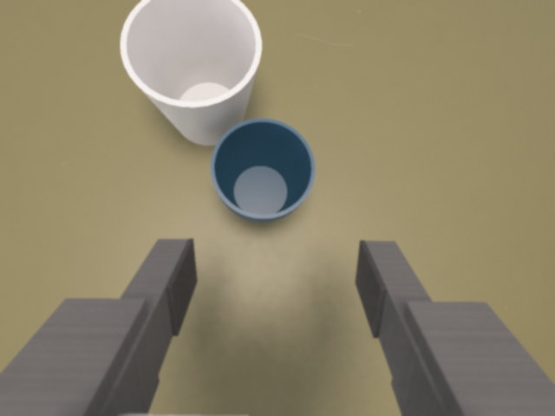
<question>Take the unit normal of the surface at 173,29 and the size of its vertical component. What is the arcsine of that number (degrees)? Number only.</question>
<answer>8</answer>
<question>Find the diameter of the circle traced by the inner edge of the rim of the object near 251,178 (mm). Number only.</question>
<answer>58</answer>
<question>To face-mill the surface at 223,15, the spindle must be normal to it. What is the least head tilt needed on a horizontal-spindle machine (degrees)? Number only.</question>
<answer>8</answer>
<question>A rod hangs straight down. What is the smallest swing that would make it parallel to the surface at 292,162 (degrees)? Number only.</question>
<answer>10</answer>
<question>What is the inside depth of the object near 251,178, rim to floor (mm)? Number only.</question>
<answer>58</answer>
